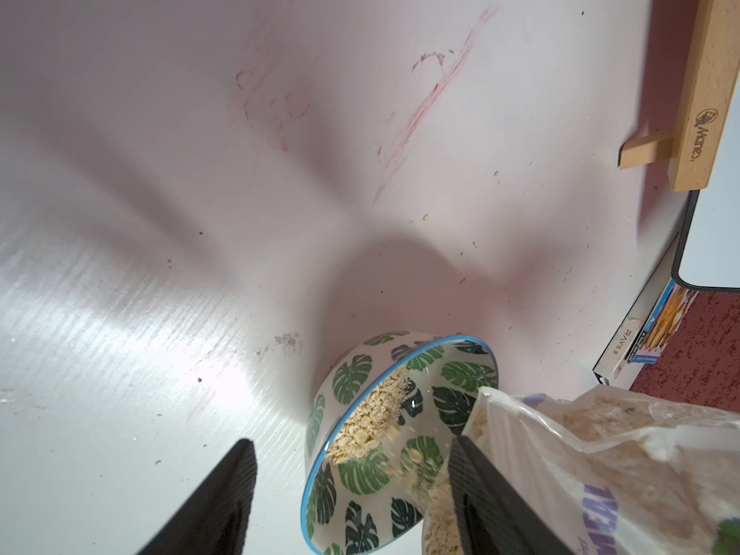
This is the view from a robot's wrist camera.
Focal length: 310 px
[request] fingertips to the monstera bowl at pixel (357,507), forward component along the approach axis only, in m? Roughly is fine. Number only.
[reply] 0.04
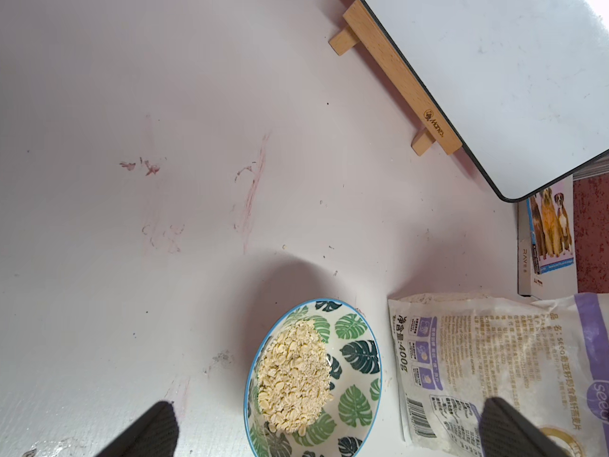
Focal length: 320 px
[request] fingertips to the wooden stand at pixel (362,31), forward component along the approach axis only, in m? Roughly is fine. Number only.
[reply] 0.31
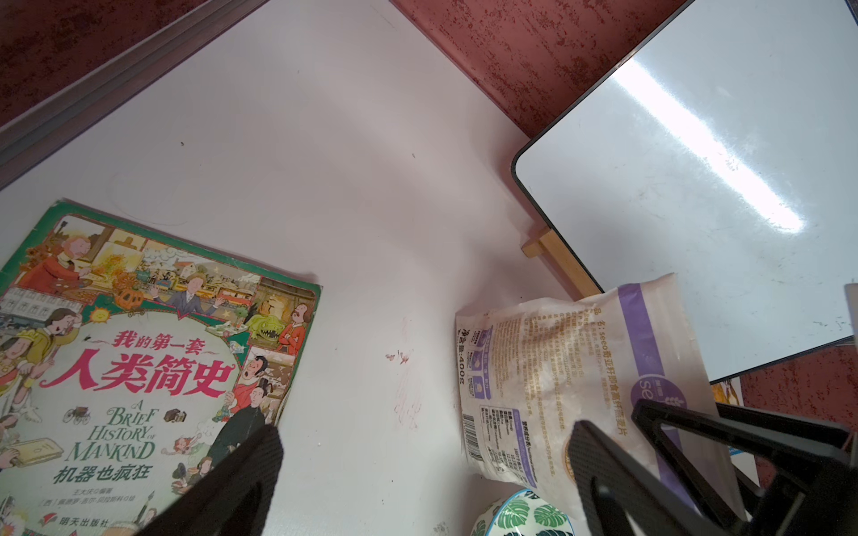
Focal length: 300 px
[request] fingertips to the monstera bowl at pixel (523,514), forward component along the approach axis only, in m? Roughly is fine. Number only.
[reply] 0.10
